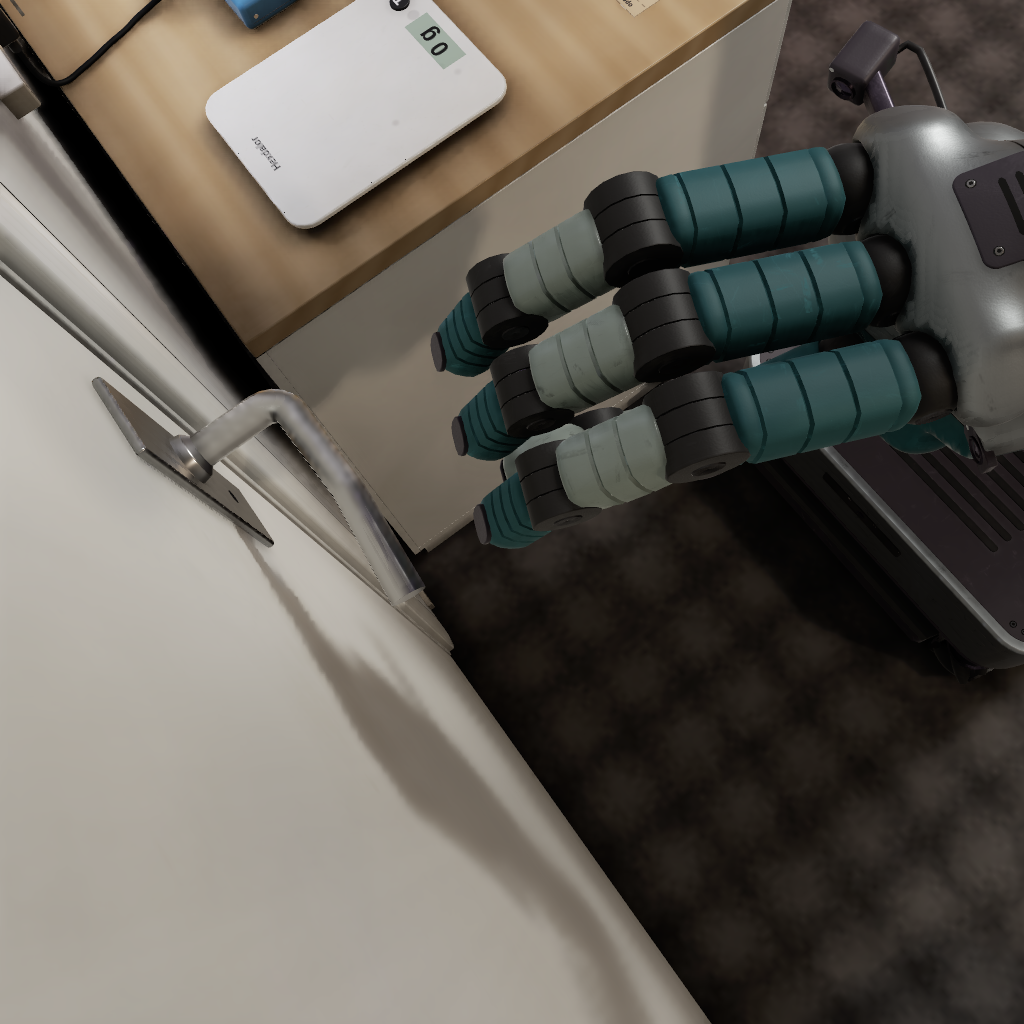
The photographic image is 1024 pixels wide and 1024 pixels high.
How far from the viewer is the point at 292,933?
0.194 metres

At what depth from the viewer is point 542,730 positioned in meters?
1.367

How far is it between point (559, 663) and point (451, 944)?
1.098m

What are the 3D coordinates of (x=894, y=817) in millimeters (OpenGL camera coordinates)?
(541, -432, -1286)

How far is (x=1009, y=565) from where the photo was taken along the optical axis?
1.099m

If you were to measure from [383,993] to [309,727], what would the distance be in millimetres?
119

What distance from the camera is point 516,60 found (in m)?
0.791

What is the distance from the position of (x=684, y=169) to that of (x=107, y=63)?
0.568m

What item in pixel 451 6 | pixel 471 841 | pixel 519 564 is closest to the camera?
pixel 471 841

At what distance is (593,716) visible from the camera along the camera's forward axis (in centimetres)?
136.6

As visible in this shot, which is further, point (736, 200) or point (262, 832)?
point (736, 200)

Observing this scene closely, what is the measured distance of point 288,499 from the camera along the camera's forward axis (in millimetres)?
677

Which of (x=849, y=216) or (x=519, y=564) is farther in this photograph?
(x=519, y=564)

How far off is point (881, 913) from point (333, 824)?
1.220 m

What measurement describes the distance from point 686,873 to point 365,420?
2.629 feet

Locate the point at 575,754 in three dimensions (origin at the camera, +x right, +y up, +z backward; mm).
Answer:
(94, -360, -1353)

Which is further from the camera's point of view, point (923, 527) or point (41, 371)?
point (923, 527)

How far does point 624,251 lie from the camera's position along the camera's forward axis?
29.9 centimetres

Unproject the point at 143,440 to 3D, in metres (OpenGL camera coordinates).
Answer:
(-0.148, 0.029, -0.365)

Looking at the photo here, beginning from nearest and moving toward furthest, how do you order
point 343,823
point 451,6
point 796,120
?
point 343,823
point 451,6
point 796,120

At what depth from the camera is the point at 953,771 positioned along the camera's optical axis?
1296mm

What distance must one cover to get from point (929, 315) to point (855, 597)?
1.167 m

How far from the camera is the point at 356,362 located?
860mm
